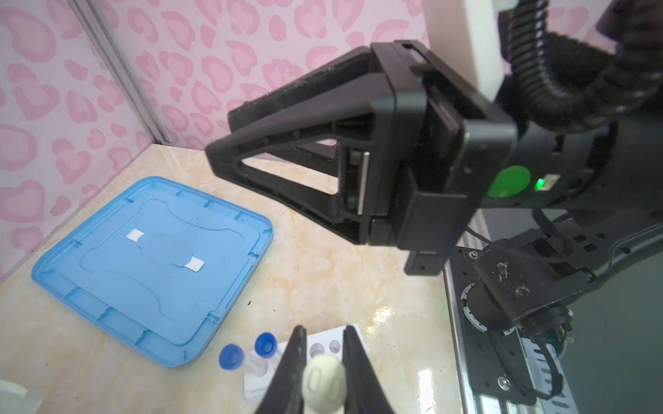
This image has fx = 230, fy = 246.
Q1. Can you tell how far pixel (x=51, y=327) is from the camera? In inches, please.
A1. 13.1 in.

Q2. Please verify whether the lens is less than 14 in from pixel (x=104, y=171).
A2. No.

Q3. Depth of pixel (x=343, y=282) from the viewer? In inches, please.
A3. 14.8 in.

